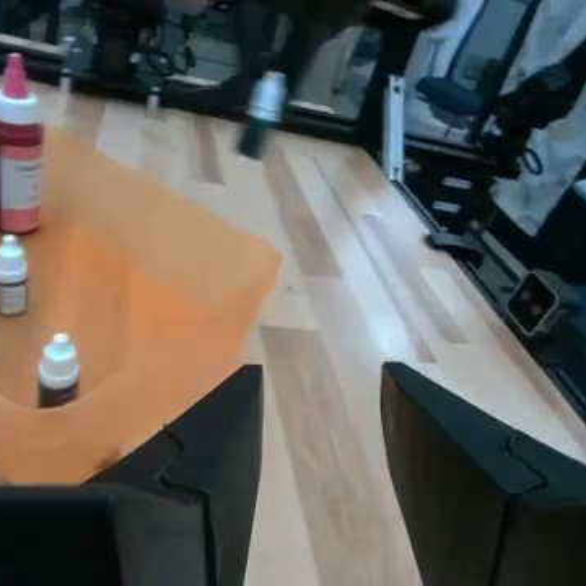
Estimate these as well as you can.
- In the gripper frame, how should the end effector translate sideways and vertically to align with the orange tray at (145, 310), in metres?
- Go 0.101 meters to the left and 0.075 meters down.
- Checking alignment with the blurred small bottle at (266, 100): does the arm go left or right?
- Left, judging by the image.
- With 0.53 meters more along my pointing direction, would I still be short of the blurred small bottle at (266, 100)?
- no
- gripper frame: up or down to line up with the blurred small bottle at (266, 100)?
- It's up.
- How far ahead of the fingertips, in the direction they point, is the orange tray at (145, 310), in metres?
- Close to 0.238 meters.
